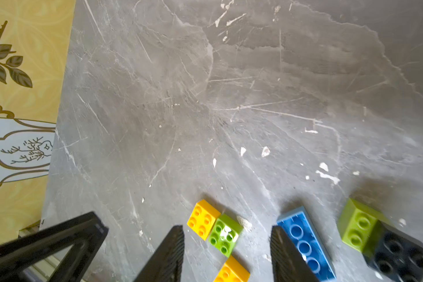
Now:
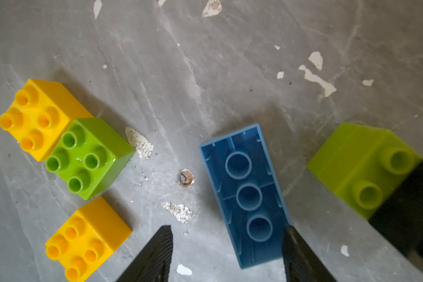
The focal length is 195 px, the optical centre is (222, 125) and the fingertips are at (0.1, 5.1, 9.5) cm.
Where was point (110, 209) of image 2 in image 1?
[236, 261]
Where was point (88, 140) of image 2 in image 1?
[225, 227]
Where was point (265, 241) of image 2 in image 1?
[318, 272]
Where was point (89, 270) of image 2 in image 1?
out of view
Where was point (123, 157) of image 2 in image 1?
[240, 233]
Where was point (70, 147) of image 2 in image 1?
[218, 232]
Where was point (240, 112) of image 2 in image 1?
[292, 199]
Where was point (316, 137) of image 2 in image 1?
[337, 207]
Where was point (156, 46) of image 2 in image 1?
[243, 174]
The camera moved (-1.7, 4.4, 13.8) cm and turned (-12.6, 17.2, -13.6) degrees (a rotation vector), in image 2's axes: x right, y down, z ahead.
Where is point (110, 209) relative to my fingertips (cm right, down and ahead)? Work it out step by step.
Same point in image 1: (236, 261)
Lens distortion: small, but non-square pixels can throw off triangulation
Estimated depth ~ 12.6 cm
Right of the camera ~ -7.3 cm
Down from the camera ~ 5.1 cm
Offset = (right, down, depth) - fingertips = (-7.3, 5.1, 12.6) - (0.1, 5.1, 9.5) = (-7.4, 0.0, 3.1) cm
Would the fingertips close on that exact spot? no
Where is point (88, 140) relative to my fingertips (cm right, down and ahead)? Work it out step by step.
Same point in image 1: (225, 227)
Lens distortion: small
Corrected for the turn = (225, 227) rotated by (12.6, -17.2, 13.6) degrees = (149, 173)
Disparity in x = 149 - 88 = 61 px
Pixels from centre = 149 - 222 = -73 px
Depth = (focal length * move right - pixels from centre * move ahead) / disparity = (195 * (-1.7) - (-73) * 13.8) / 61 = (-331.5 - (-1007.4)) / 61 = 675.9 / 61 = 11.1 cm
Right of the camera = (x - centre x) * depth / focal length = (88 - 222) * 11.1 / 195 = -7.6 cm
Down from the camera = (y - centre y) * depth / focal length = (140 - 125) * 11.1 / 195 = 0.9 cm
Offset = (right, down, depth) - fingertips = (-7.6, 0.9, 11.1) - (0.1, 5.1, 9.5) = (-7.7, -4.2, 1.6) cm
Would the fingertips close on that exact spot? no
